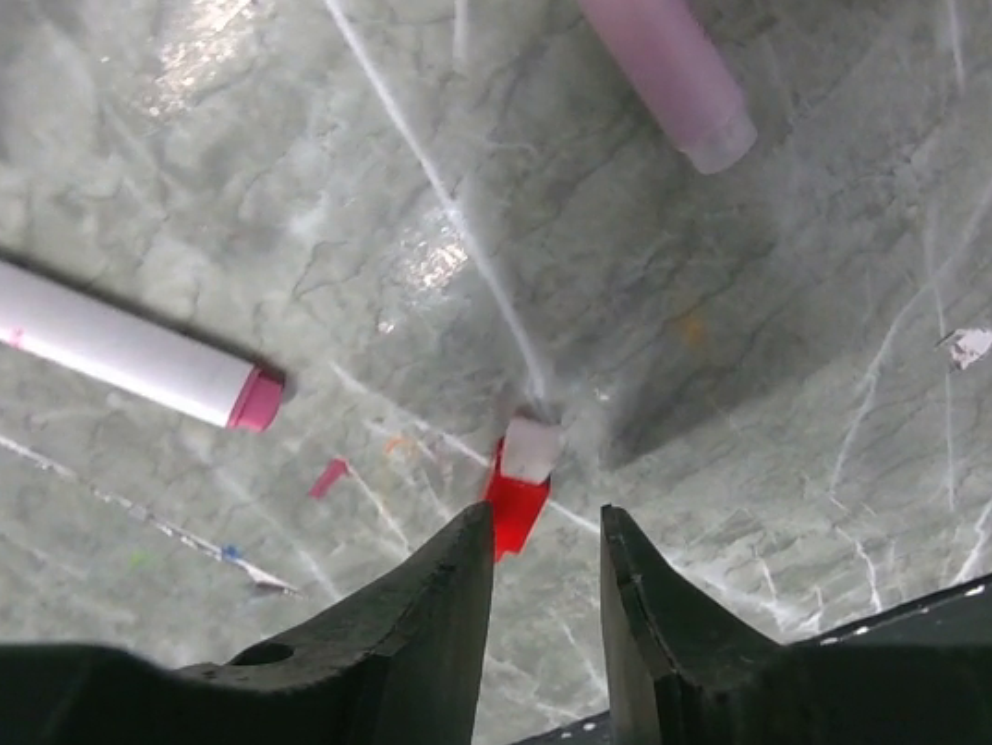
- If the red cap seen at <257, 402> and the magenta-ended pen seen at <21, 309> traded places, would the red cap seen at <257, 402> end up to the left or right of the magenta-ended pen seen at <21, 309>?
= left
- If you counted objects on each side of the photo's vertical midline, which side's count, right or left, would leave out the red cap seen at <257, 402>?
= right
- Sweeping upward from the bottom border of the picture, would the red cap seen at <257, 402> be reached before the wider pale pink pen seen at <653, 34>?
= yes
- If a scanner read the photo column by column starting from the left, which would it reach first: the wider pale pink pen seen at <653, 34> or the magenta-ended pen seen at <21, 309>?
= the magenta-ended pen
